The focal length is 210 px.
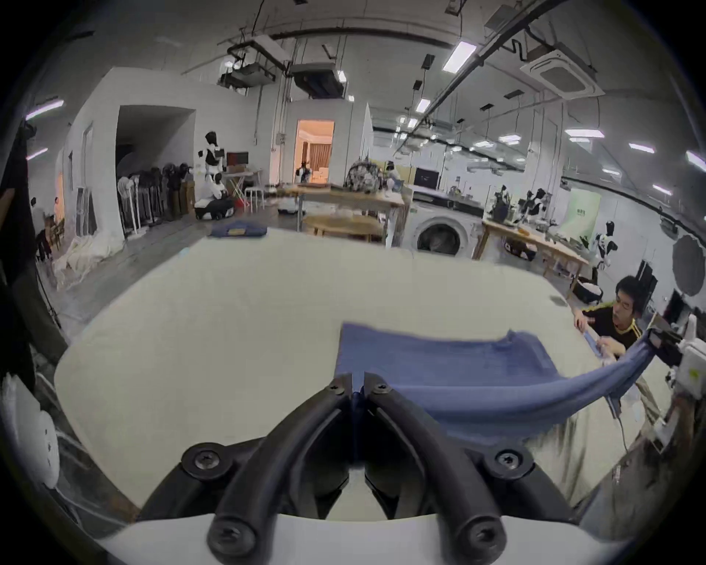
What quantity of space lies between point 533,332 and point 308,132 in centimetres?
704.2

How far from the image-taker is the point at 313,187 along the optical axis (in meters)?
1.548

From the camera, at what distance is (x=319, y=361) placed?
15.63 inches

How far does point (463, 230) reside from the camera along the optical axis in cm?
142.6

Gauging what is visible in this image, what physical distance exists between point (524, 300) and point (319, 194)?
146.6 cm

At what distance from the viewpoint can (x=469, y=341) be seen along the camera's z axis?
0.489 m

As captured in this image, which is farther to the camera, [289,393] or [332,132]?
[332,132]

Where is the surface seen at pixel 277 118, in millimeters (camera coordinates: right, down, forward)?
(-2134, -4595, 4425)

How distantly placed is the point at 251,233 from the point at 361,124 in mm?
6028

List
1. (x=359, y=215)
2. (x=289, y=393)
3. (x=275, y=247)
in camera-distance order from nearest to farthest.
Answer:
(x=289, y=393) < (x=275, y=247) < (x=359, y=215)

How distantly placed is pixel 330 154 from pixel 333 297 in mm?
6318

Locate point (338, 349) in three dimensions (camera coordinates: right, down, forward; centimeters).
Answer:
(-3.1, 14.3, 43.2)

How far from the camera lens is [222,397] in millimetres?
284

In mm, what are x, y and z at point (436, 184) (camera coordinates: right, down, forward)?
(3247, -3835, 7184)

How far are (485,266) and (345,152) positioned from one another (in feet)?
19.153

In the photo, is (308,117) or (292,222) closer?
(292,222)

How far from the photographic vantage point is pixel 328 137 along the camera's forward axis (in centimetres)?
531.7

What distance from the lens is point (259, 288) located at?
1.875 ft

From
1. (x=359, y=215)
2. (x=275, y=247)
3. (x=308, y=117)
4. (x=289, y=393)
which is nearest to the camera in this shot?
(x=289, y=393)

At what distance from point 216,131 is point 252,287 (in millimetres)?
5408

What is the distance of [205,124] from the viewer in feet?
9.761

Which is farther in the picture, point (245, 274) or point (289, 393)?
point (245, 274)

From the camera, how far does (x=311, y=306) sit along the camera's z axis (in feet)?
1.785
